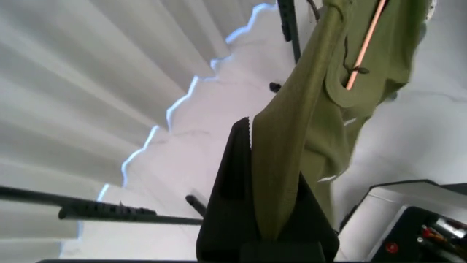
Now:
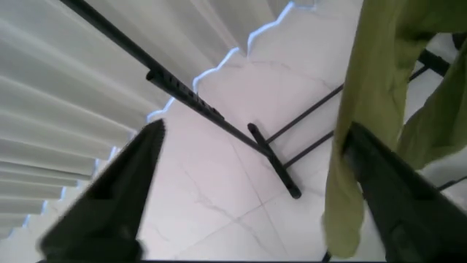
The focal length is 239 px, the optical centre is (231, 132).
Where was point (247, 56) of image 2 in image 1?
[170, 130]
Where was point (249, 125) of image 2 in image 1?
[187, 197]
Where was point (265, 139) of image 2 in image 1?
[205, 206]
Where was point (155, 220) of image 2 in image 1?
out of view
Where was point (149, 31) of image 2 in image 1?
[60, 136]
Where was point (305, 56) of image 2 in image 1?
[220, 120]
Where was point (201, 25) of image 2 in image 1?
[116, 116]
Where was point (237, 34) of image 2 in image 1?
[154, 114]
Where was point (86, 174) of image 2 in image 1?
out of view
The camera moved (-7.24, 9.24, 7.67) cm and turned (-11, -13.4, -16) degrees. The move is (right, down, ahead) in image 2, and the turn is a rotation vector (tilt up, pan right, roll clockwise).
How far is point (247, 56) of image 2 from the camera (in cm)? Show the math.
Same point in image 1: (170, 130)
Lens distortion: small
Without the rotation = (170, 130) rotated by (11, 13.4, 16) degrees = (235, 76)
Shift in y = 76 − 56 = 20 px
Pixels from centre = 76 − 132 = -56 px
Depth = (focal length × move down − pixels from centre × move ahead) / shift = (239 × 9.24 − (-56) × 7.67) / 20 = (2208.36 − (-429.52)) / 20 = 2637.88 / 20 = 131.9 cm
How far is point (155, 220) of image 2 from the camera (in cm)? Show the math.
Same point in image 1: out of view, so can't triangulate
Estimated depth ≈ 125.8 cm
